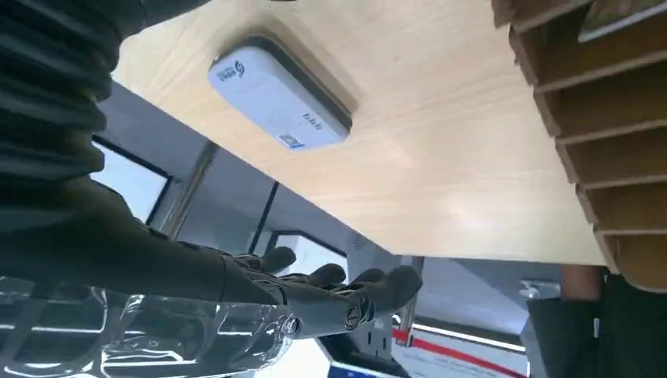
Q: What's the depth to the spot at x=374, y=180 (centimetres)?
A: 44.1 centimetres
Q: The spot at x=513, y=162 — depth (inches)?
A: 12.5 inches
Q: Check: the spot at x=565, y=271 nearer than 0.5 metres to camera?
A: No
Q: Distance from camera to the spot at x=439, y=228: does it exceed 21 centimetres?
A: Yes
